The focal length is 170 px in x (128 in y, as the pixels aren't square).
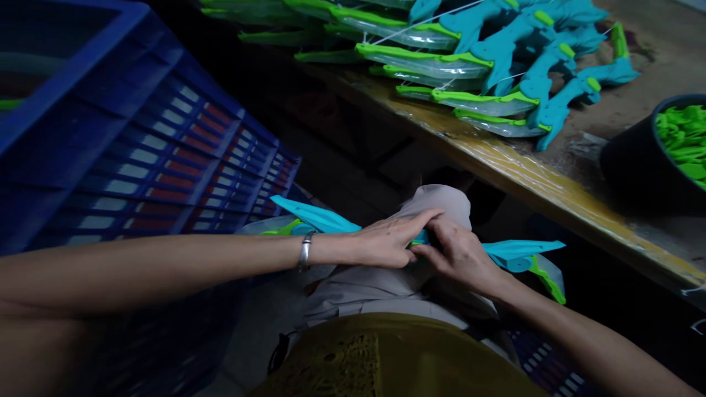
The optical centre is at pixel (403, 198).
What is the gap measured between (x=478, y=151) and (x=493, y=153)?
31 millimetres

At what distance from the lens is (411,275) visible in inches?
11.94

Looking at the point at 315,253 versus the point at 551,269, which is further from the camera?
the point at 551,269

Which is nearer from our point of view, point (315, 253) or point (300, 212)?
point (315, 253)

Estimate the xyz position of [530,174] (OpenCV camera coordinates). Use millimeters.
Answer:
(234, -60, 323)

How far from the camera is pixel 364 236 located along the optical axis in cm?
20.5

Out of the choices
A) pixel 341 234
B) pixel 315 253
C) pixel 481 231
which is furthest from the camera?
pixel 481 231

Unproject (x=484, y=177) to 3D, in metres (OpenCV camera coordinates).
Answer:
(0.165, -0.059, 0.359)

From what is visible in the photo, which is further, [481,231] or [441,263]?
[481,231]

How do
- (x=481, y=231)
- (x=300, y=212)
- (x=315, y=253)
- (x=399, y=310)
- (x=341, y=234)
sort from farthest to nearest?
(x=481, y=231), (x=399, y=310), (x=300, y=212), (x=341, y=234), (x=315, y=253)

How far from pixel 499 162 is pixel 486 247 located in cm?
20.4

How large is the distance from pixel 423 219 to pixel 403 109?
29.3 centimetres

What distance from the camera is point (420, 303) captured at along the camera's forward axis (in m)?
0.29

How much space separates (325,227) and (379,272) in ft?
0.46

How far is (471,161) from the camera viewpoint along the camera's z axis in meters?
0.34

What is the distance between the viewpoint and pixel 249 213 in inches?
17.01

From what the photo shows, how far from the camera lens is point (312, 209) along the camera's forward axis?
0.25 meters

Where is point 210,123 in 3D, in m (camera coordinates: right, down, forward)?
(-0.350, -0.181, 0.317)

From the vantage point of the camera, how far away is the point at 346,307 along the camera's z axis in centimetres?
27.3

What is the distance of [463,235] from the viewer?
0.22m

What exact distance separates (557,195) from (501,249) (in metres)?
0.17

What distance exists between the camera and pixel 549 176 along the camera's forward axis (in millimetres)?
327

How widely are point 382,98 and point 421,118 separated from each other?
0.316 feet
